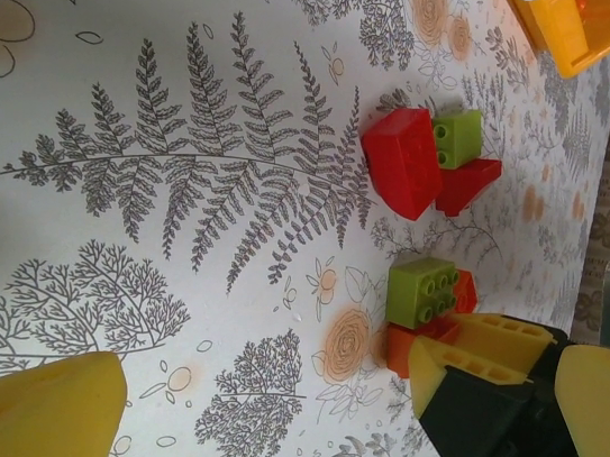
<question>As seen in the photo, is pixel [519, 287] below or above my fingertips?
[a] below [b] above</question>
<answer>b</answer>
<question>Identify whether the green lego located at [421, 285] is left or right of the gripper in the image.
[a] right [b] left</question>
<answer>a</answer>
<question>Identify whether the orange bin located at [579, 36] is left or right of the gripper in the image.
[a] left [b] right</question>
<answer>b</answer>
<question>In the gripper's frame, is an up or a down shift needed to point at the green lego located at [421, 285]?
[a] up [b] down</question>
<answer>b</answer>
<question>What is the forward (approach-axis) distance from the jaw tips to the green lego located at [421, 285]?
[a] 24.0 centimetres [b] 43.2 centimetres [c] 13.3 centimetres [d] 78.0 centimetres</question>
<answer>c</answer>
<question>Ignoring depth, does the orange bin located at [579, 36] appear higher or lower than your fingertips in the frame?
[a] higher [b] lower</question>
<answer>a</answer>
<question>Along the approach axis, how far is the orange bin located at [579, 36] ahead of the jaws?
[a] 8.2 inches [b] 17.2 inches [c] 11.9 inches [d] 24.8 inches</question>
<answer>c</answer>
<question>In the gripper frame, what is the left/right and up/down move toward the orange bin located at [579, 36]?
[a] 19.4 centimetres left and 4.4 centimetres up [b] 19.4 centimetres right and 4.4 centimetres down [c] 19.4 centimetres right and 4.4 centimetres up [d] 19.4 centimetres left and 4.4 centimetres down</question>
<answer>c</answer>
